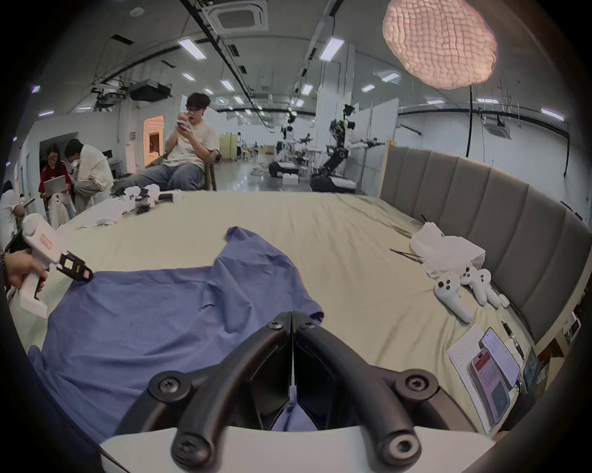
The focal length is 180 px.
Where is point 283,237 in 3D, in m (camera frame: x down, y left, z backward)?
(0.001, 0.034, -0.480)

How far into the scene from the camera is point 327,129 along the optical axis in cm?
502.6

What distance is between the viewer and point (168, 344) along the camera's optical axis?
0.17m

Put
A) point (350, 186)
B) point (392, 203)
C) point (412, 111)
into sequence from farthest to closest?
point (412, 111)
point (350, 186)
point (392, 203)

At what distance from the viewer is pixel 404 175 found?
0.76 meters

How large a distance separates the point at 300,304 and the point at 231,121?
823.5 centimetres

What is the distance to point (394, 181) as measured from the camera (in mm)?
848

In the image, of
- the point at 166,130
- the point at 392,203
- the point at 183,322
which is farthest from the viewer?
the point at 166,130

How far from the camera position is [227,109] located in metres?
5.87

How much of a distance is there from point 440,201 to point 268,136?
736.7cm

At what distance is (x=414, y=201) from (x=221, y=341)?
903 millimetres

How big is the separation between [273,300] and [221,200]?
613 mm

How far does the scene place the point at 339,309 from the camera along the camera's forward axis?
0.28 metres

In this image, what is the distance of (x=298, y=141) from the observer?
3566mm

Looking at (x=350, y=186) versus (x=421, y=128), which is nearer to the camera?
(x=350, y=186)

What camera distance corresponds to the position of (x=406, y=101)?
5.23 metres

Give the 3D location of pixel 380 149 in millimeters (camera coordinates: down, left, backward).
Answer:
(-1451, -1393, -2445)

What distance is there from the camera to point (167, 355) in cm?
16.0

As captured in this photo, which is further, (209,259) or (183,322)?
(209,259)

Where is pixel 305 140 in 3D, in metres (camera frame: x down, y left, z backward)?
(-2.183, -0.209, -3.578)

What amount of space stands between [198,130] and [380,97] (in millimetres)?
7975

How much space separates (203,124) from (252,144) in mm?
6074

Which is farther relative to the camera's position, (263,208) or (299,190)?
(299,190)
